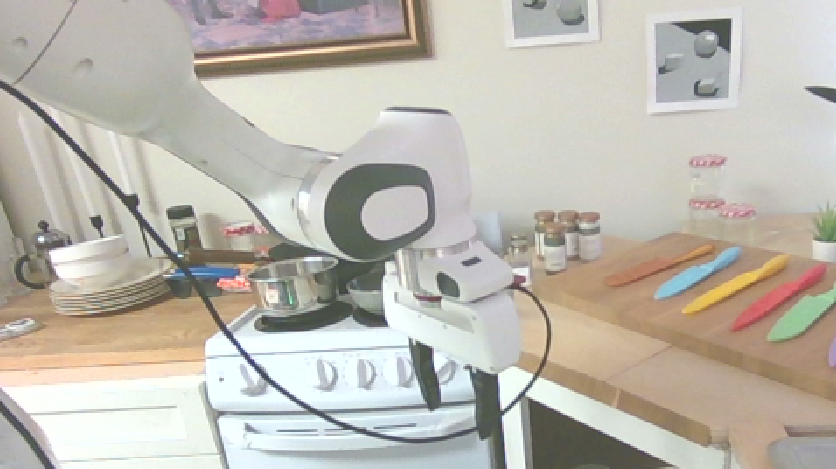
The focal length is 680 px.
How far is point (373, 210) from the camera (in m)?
0.589
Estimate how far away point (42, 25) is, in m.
0.403
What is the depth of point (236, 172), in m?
0.622
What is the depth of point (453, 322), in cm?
71.0
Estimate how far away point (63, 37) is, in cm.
41.8
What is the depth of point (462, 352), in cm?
71.6
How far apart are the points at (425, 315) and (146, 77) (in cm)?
36.7
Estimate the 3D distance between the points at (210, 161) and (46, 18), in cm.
20.1
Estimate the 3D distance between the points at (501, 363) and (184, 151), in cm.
34.0
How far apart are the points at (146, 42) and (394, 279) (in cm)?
37.0
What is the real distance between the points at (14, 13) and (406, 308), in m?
0.443
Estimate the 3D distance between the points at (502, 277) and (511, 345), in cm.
6.9
